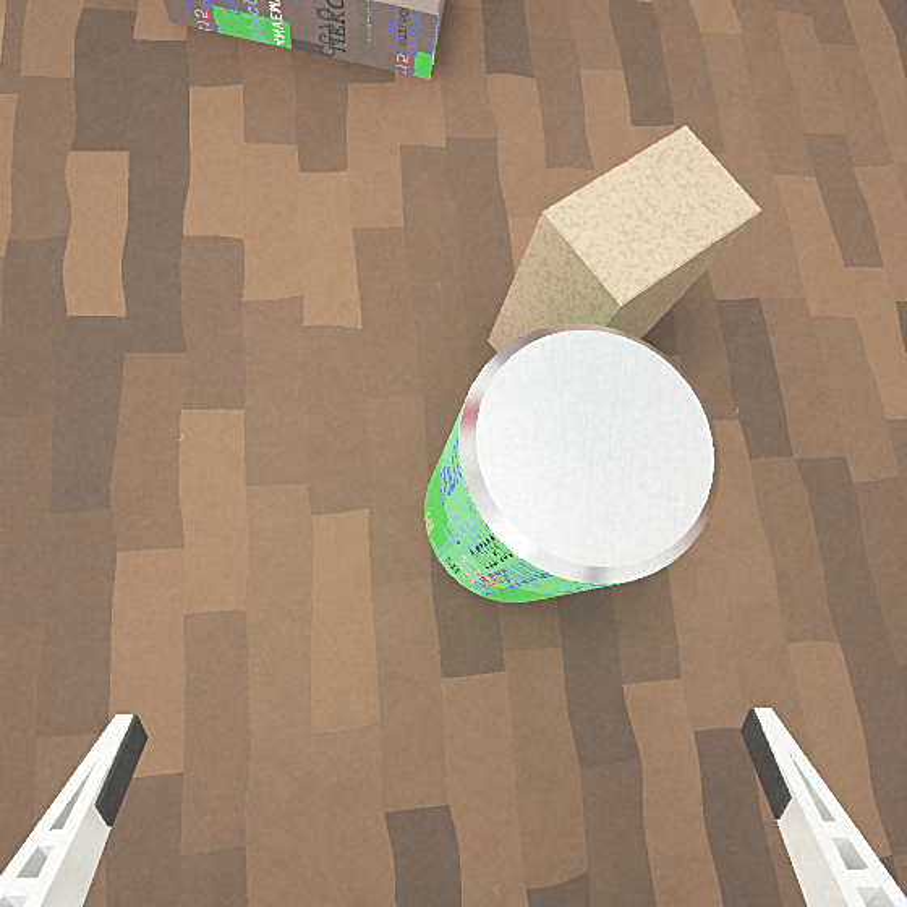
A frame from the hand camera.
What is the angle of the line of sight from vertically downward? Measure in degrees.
17°
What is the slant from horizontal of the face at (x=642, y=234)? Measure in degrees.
0°
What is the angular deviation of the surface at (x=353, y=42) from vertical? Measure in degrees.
0°
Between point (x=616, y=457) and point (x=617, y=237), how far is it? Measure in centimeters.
8 cm
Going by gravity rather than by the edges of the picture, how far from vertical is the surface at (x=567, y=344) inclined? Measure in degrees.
90°
